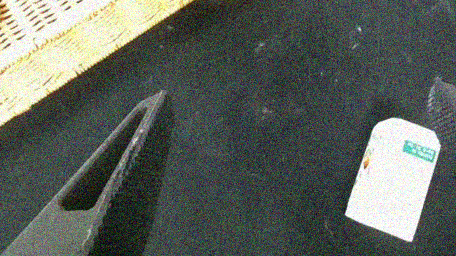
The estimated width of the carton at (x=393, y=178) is 5.2 cm.
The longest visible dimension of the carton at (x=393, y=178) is 7.8 cm.
